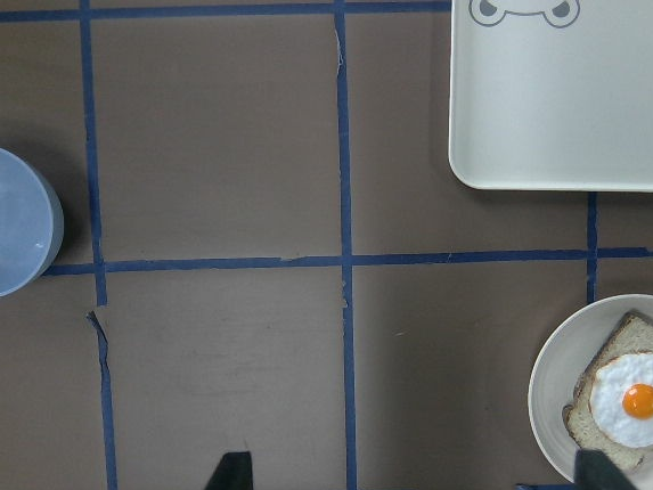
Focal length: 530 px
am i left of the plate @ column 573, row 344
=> Yep
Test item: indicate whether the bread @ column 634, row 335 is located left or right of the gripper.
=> right
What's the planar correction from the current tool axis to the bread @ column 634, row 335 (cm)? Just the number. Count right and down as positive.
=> (23.9, 3.9)
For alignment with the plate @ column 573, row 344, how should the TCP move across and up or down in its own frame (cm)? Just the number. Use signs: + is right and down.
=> (18.8, 5.1)
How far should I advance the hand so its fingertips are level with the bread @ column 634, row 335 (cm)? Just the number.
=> 34.4
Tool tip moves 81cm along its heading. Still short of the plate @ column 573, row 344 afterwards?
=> Nope
